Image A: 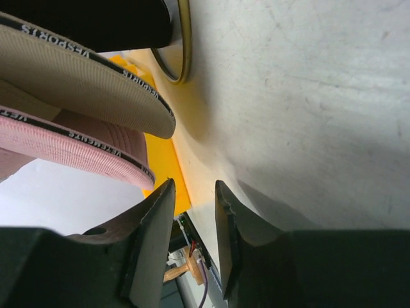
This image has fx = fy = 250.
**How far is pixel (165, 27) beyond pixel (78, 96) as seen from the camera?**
3.9 centimeters

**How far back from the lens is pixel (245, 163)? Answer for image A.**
13.2 centimeters

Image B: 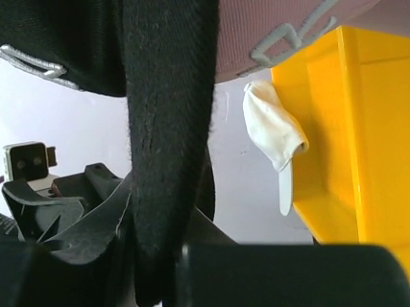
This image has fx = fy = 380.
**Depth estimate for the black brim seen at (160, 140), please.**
7.4 centimeters

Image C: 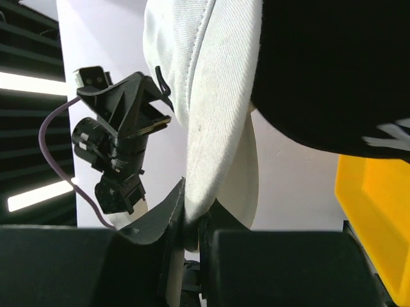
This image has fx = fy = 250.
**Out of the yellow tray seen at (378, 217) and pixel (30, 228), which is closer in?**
pixel (30, 228)

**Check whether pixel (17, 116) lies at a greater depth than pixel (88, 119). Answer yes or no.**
yes

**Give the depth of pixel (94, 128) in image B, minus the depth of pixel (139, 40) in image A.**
59.1 centimeters

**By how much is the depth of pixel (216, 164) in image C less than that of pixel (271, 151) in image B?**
52.1 centimeters

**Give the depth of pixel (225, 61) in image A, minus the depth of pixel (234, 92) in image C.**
2.6 centimeters

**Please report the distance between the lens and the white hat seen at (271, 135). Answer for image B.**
59.4 centimeters

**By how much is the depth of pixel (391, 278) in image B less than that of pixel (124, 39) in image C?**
75.5 centimeters

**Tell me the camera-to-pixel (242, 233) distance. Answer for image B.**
76.4 centimeters

